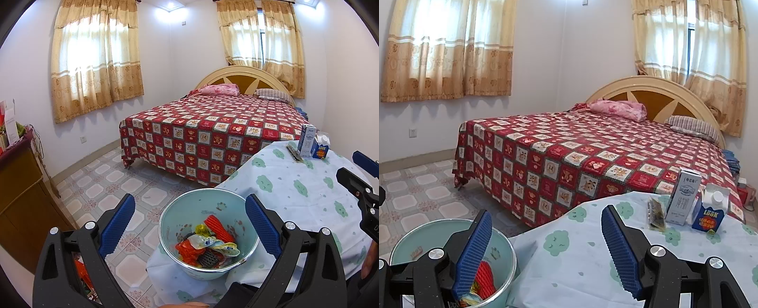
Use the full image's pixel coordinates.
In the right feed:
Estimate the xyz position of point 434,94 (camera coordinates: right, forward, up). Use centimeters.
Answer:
(-128.3, 175.2, 59.1)

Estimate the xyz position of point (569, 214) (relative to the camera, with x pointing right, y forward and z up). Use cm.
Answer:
(0.4, 45.1, -13.0)

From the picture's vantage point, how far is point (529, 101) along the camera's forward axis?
9.454 feet

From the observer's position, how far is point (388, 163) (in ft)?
5.133

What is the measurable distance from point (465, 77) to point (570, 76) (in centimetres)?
164.4

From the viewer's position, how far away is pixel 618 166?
0.801 metres

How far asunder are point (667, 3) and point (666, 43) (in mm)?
571

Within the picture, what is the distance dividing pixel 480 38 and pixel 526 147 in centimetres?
173.9

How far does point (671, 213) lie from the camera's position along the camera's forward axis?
46.2 cm

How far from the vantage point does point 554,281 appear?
266 millimetres

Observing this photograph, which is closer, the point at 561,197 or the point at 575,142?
the point at 561,197

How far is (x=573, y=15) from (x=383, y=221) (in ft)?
11.565

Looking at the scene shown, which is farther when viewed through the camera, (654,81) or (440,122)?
(654,81)

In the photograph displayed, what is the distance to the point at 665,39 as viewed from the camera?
2.249 m

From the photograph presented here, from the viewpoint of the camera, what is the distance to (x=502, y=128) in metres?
1.202

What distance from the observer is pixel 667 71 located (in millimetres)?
2360

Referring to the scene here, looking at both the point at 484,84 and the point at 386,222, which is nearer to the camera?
the point at 386,222
